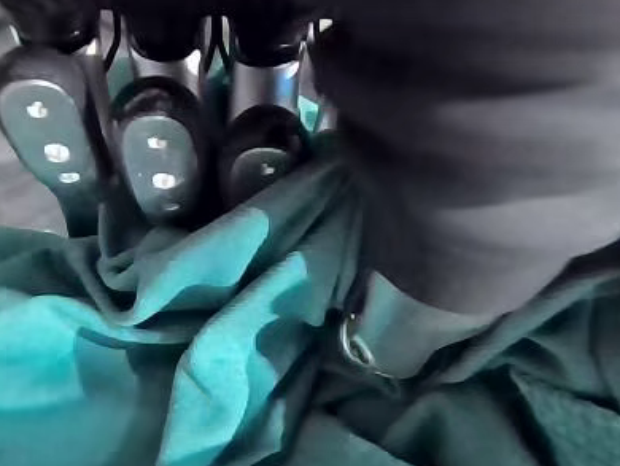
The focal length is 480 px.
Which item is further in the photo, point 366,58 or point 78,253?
point 78,253

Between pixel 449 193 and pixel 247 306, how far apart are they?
0.134 feet

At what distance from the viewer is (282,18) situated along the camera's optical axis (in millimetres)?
82

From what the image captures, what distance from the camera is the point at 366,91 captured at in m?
0.07

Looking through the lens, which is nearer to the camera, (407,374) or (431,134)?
(431,134)

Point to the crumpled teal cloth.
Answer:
(70, 366)

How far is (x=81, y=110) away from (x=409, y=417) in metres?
0.09

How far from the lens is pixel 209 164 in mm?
97

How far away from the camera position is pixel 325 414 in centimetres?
10.0

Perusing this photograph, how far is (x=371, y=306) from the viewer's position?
0.09 m

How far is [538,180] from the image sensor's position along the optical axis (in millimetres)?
67

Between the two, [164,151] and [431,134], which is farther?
[164,151]

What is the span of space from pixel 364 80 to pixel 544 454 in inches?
2.74

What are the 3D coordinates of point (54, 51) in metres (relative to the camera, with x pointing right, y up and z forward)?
(-0.049, 0.035, 0.090)

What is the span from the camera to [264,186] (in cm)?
9.5

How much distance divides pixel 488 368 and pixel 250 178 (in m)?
0.06

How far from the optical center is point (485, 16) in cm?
5.2

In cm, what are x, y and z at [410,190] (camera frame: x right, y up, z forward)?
(1.5, 0.6, 7.3)
